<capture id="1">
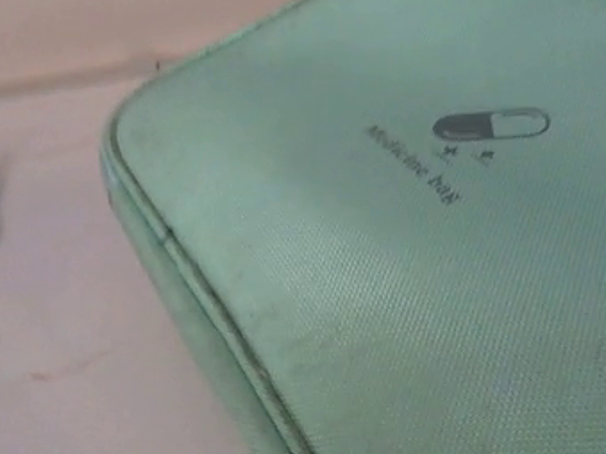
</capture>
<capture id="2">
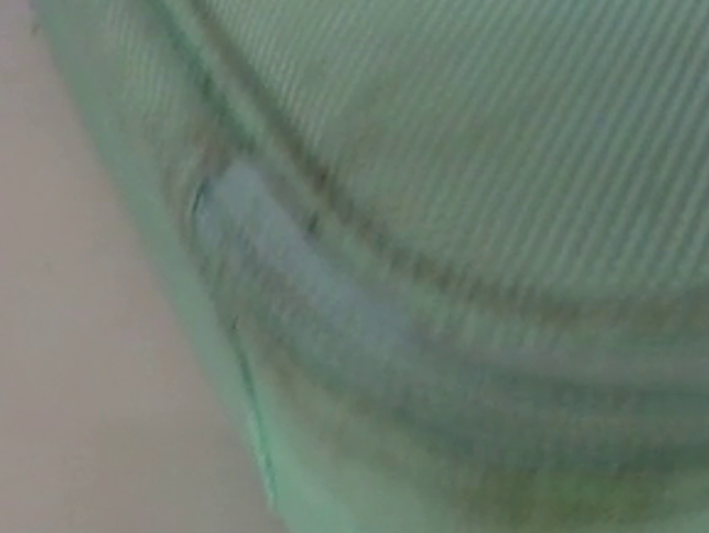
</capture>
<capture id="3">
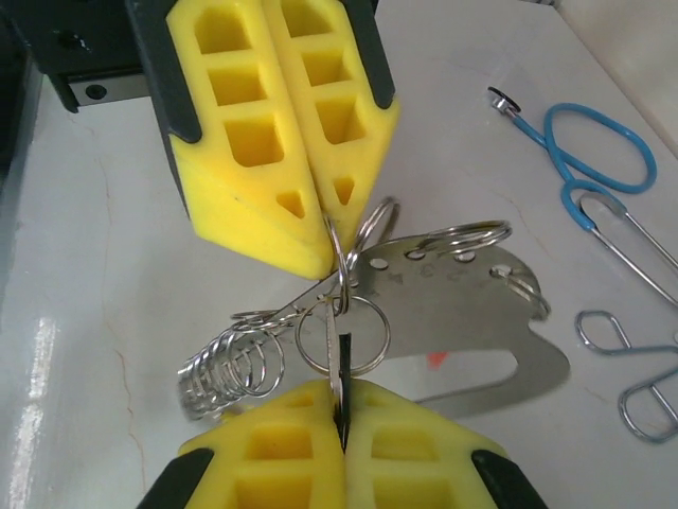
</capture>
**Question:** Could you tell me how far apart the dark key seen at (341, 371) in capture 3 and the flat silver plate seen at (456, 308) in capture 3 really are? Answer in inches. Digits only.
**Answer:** 2.7

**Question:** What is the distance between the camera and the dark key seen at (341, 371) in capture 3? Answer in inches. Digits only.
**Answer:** 3.2

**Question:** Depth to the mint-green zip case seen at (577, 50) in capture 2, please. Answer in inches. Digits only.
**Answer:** 4.0

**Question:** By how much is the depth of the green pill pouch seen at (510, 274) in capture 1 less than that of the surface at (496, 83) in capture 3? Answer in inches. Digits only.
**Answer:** 12.4

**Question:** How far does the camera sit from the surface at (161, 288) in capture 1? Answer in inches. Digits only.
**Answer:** 9.7

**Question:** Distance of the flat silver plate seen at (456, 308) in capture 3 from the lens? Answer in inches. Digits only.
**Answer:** 5.4

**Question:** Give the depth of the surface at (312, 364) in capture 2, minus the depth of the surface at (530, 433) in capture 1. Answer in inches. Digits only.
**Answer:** -2.8

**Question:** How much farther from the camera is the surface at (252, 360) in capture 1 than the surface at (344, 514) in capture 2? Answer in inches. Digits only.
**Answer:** 3.7

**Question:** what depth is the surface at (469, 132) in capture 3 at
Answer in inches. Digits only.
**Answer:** 17.6

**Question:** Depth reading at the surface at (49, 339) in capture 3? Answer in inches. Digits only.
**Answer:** 9.5

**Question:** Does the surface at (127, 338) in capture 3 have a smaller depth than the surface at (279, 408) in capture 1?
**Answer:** No

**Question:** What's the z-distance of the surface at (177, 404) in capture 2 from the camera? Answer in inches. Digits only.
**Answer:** 7.1

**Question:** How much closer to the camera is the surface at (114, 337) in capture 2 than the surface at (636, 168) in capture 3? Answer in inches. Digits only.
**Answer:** 11.9

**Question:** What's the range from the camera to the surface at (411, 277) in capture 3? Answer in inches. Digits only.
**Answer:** 5.1

